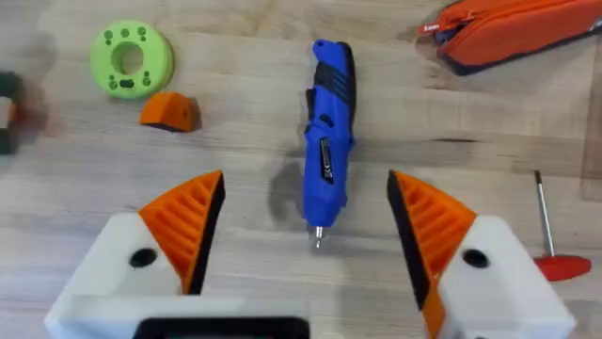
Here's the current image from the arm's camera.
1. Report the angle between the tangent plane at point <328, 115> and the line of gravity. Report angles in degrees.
82 degrees
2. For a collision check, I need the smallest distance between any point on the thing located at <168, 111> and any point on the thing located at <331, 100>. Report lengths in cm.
12.6 centimeters
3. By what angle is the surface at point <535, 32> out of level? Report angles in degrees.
73 degrees
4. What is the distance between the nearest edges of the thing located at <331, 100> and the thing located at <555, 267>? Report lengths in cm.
21.7 centimeters
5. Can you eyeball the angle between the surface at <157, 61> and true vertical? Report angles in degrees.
88 degrees
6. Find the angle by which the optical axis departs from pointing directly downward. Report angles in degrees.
2 degrees
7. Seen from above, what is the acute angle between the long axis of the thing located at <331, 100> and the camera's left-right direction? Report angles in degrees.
89 degrees
